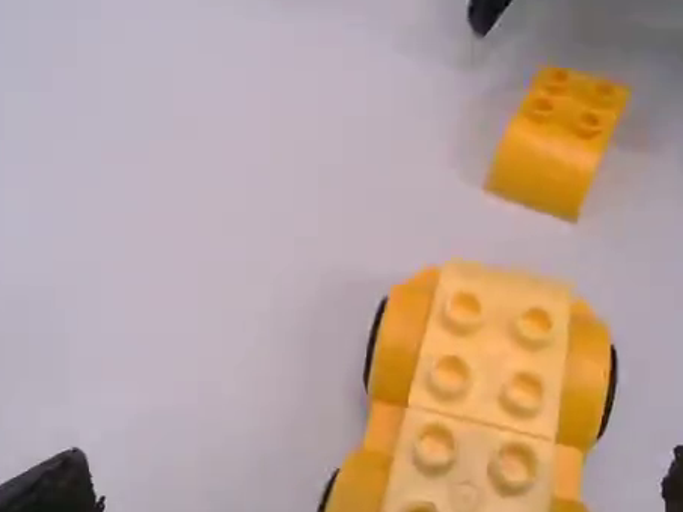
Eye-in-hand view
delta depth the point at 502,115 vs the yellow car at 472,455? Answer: 11 cm
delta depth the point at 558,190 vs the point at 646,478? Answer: 4 cm
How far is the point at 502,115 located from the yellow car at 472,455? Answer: 15 cm
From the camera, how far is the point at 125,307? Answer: 19 cm
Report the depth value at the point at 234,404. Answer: 17 cm
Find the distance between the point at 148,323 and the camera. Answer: 19 cm
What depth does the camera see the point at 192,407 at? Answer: 17 cm
